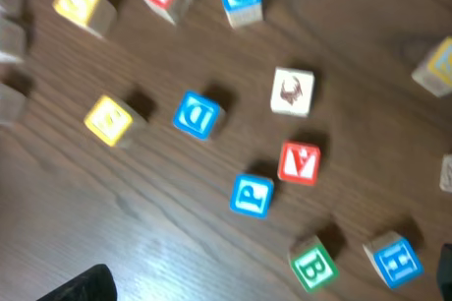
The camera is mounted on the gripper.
> Counting items across the picture from one side, which side, left or right, should you count from for the green cube at <313, 268> to be counted after the block at <442, 72>?
1: left 2: right
2
> If this shot were displayed mirrored, like a selfie preview, is the green cube at <313, 268> on the right or left of the block at <442, 72>?
1: left 2: right
2
> Moving your eyes downward from the top of the picture, which do you hit first: the green cube at <313, 268> or the block at <442, 72>?
1: the block 2: the green cube
1
